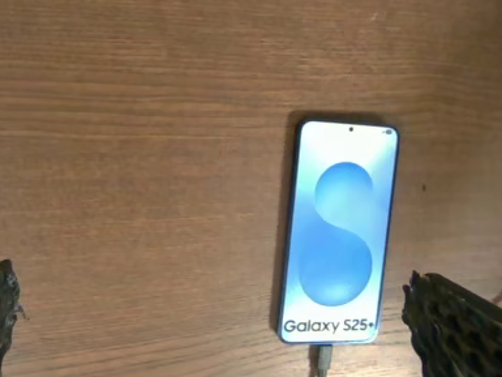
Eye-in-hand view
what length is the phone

6.2 inches.

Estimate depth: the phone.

11.5 inches.

